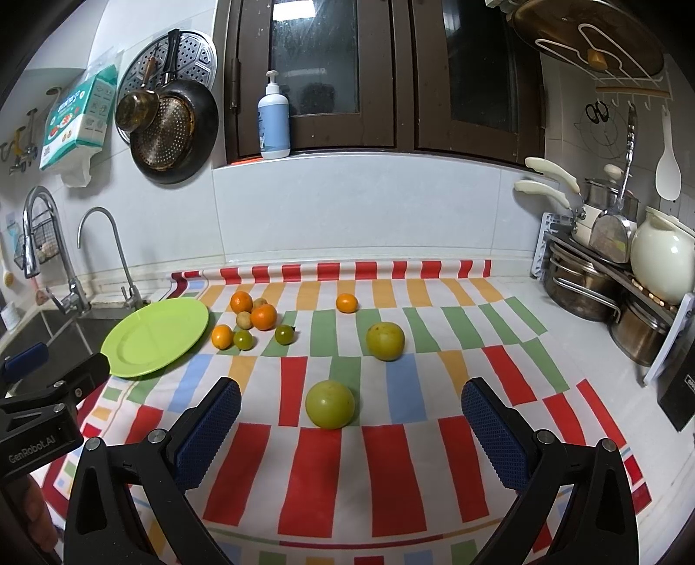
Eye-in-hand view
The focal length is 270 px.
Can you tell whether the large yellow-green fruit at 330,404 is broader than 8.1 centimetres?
no
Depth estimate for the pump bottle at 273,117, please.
40.3 centimetres or so.
